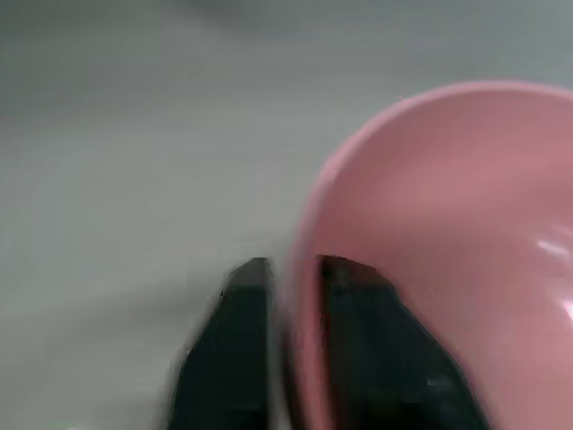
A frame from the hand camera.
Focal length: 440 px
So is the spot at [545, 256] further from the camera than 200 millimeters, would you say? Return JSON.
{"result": false}

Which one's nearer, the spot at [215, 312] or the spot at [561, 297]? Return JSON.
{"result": "spot at [215, 312]"}

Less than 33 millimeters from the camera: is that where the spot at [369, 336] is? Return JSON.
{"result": false}

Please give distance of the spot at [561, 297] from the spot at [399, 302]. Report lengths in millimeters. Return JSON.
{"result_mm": 96}

